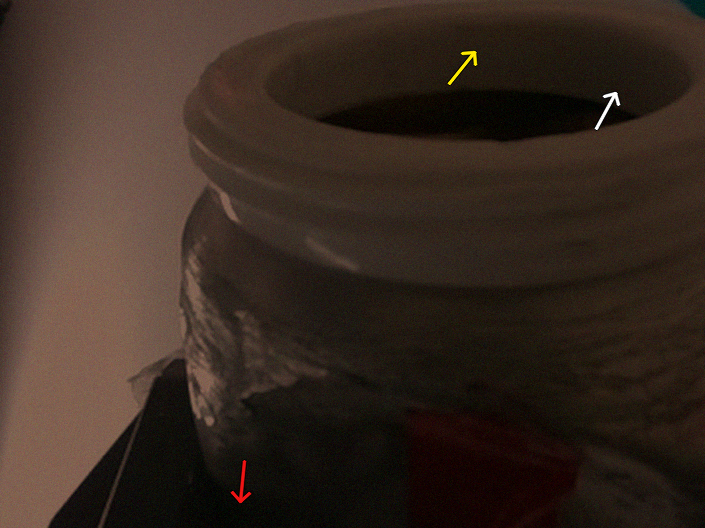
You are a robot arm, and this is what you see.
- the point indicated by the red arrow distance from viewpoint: 0.065 m
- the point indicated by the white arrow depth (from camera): 0.068 m
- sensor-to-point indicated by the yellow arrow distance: 0.071 m
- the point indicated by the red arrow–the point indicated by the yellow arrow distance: 0.045 m
